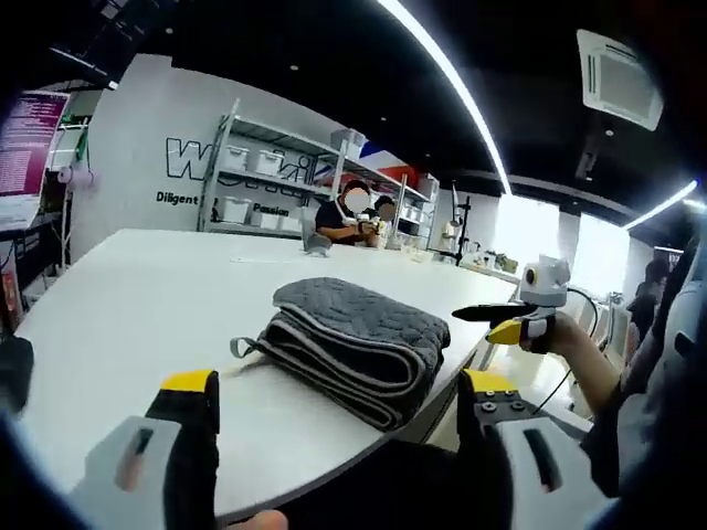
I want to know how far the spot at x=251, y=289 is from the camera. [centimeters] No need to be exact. Roughly 43 centimeters from the viewpoint.
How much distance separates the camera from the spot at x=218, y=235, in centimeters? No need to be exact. Estimated at 103 centimeters.
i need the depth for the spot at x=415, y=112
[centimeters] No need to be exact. Close to 265 centimeters.
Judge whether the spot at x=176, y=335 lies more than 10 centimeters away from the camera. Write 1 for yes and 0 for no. 1
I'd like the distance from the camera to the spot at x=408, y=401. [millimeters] Somewhere near 154 millimeters.
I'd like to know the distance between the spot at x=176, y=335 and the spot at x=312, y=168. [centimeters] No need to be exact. Roughly 334 centimeters in a straight line.
